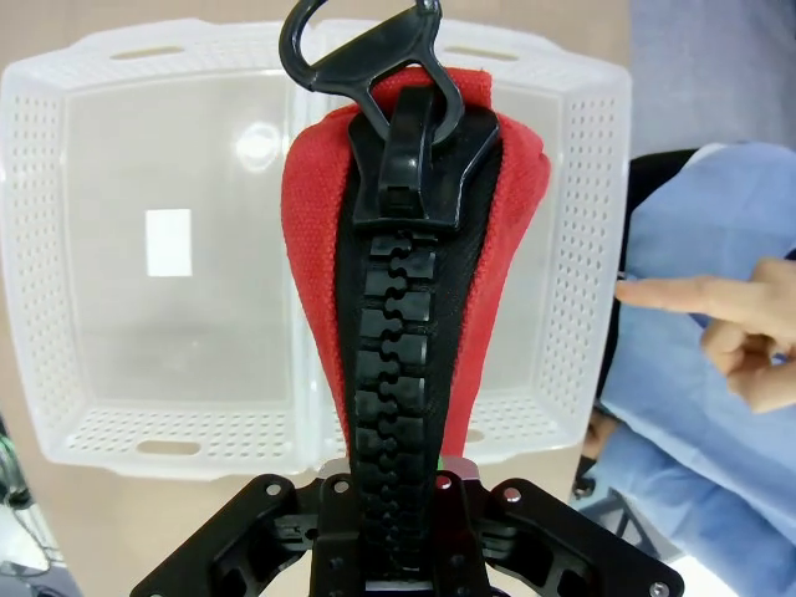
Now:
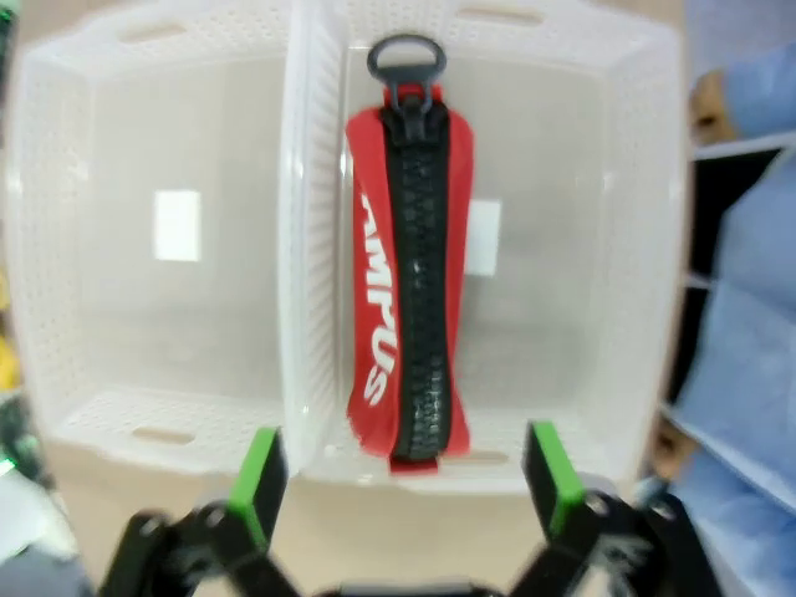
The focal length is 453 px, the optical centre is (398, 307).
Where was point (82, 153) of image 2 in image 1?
[61, 169]
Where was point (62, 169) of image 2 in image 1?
[43, 188]
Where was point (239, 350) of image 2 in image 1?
[232, 358]
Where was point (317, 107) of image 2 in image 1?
hidden
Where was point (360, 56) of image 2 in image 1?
hidden
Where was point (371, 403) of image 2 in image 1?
hidden
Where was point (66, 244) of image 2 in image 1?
[50, 264]
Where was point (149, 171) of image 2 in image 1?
[135, 187]
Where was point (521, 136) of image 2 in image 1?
hidden
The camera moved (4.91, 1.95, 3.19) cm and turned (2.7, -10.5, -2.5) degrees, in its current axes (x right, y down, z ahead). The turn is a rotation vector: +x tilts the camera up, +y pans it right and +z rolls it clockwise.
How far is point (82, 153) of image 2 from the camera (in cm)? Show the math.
Match in image 1: (61, 169)
Lens distortion: too large to triangulate
Depth: about 28.2 cm
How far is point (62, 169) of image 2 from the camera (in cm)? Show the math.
Match in image 1: (43, 188)
Lens distortion: too large to triangulate
Depth: about 26.4 cm
